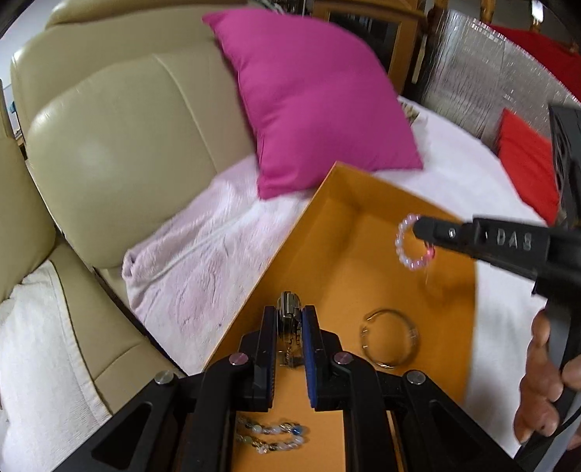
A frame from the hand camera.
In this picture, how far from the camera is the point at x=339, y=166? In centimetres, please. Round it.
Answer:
28 cm
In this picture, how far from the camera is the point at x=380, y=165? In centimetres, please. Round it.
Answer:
40 cm
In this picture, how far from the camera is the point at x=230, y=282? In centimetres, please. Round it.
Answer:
26 cm
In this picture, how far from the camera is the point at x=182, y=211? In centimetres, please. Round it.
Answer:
30 cm
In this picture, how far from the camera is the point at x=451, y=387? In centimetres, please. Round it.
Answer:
14 cm
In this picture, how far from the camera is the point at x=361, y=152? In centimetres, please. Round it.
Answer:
35 cm
